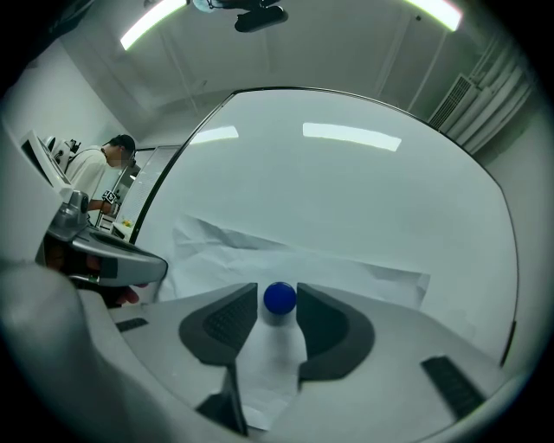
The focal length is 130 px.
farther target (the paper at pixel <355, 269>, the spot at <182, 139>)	the spot at <182, 139>
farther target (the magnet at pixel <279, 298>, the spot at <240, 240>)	the spot at <240, 240>
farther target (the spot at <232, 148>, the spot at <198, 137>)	the spot at <198, 137>
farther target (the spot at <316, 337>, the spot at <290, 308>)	the spot at <290, 308>
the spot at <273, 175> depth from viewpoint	15.4cm
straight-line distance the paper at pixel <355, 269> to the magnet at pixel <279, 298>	7.6cm
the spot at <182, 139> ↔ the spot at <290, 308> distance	239.1cm
